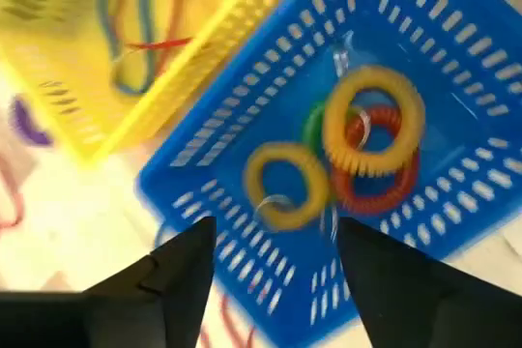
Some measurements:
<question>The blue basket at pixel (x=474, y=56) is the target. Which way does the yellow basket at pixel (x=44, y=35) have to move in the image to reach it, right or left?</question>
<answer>right</answer>
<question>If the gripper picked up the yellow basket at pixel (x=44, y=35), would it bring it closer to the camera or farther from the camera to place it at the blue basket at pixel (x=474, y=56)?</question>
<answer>closer</answer>
